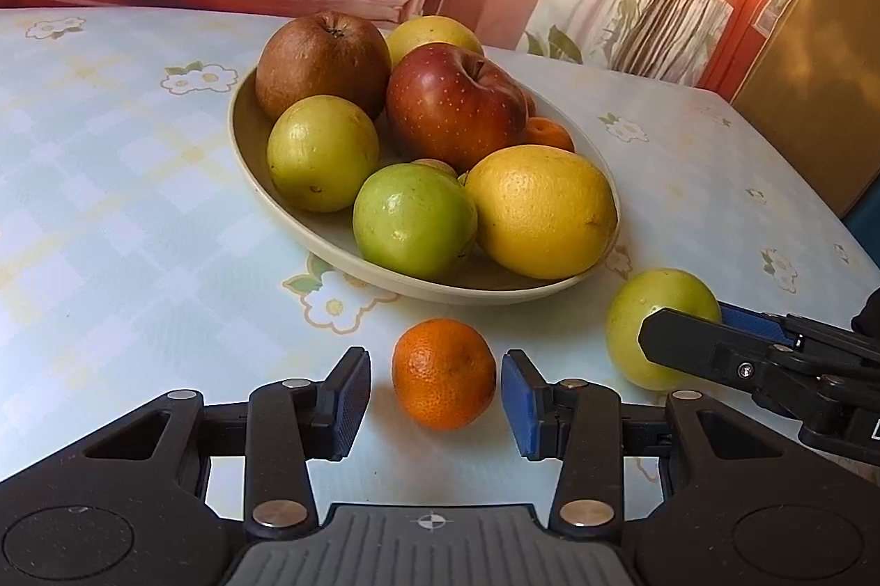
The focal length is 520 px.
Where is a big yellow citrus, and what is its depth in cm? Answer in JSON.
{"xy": [541, 212], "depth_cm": 18.5}
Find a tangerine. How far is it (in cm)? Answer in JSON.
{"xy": [444, 372], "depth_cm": 14.9}
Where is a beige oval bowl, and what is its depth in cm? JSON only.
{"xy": [259, 181], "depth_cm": 19.0}
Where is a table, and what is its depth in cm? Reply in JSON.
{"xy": [60, 184], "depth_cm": 18.4}
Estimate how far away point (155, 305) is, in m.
0.164
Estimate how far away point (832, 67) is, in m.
0.580
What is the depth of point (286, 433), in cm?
8.1
